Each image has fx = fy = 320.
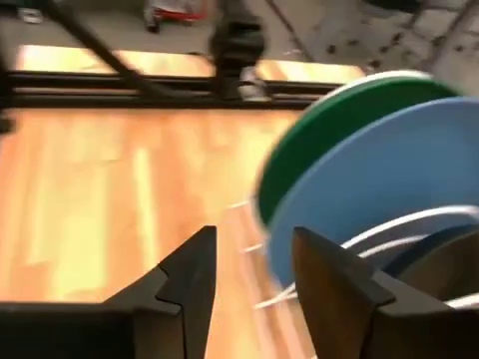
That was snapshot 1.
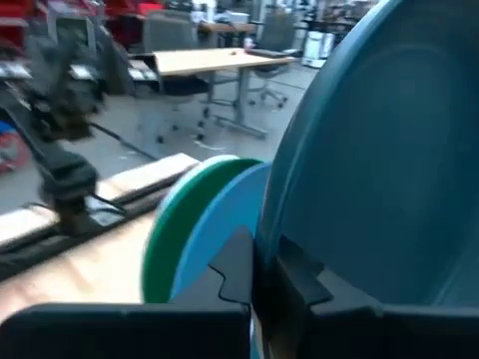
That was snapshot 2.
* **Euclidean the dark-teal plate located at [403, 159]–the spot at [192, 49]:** 3170 millimetres
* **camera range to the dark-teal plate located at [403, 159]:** 142 millimetres
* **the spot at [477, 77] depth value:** 149 millimetres
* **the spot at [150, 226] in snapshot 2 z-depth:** 630 millimetres
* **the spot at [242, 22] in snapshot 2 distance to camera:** 3453 millimetres
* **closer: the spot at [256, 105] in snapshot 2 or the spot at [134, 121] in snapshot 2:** The spot at [134, 121] in snapshot 2
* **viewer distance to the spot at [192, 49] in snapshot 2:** 3017 millimetres
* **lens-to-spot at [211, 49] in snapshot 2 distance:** 3164 millimetres
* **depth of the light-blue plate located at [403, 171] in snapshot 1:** 282 millimetres
